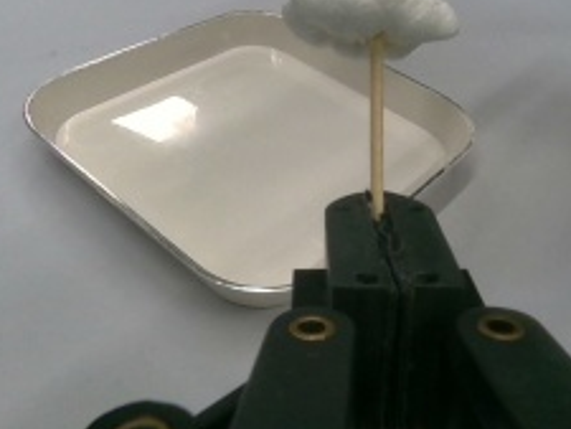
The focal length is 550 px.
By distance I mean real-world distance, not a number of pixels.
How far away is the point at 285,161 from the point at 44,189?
0.096 m

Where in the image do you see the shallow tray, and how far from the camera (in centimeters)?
(262, 158), 23.8 centimeters

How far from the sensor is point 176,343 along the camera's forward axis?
0.573ft

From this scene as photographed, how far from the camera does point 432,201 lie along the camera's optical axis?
0.231m

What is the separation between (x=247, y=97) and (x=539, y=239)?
5.84 inches

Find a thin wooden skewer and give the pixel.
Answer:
(376,133)

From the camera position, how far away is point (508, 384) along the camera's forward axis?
5.9 cm

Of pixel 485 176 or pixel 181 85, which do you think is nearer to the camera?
pixel 485 176

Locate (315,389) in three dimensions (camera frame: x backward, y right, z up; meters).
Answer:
(-0.061, 0.003, -0.019)

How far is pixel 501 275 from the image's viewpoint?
0.673 ft

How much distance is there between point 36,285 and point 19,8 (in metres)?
0.202

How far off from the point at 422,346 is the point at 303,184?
6.06 inches

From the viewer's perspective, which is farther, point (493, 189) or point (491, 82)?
point (491, 82)

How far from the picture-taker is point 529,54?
0.336m

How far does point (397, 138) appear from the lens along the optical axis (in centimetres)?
25.6

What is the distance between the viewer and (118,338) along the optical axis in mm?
175

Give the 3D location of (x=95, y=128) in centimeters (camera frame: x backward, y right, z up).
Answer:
(-24.4, -8.2, 3.8)

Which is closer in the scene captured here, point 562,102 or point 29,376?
point 29,376

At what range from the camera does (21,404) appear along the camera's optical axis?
158 millimetres
